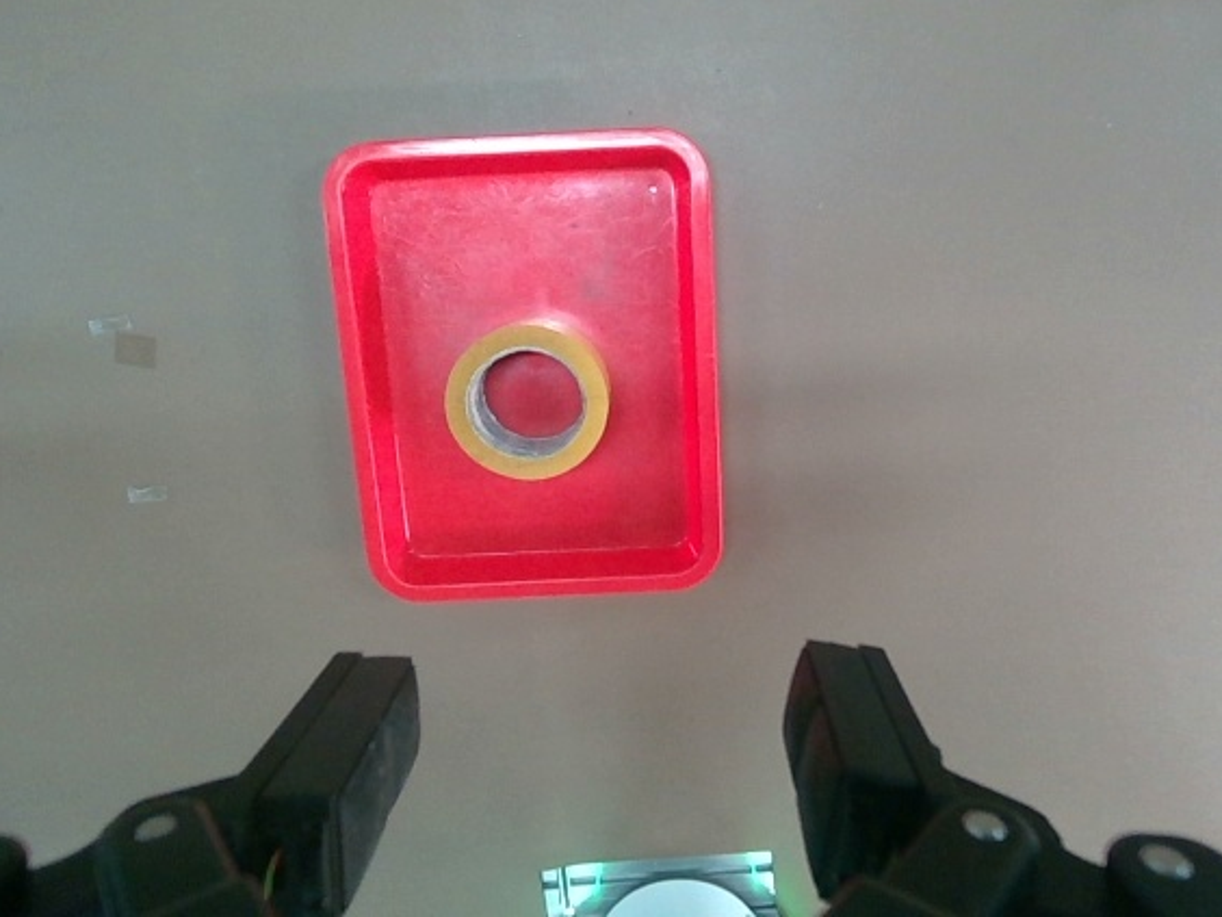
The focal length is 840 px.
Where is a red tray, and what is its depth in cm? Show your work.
Position in the image: (408, 308)
Edges: (515, 137), (534, 594)
Size in the image = √((534 − 515)² + (594 − 137)²) = 457 px
Physical size ≈ 33.0 cm
Depth = focal length × physical size ÷ size in the image = 840 × 33.0 ÷ 457 = 60.7 cm
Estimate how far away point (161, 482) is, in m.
0.64
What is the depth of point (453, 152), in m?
0.57
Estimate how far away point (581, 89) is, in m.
0.58
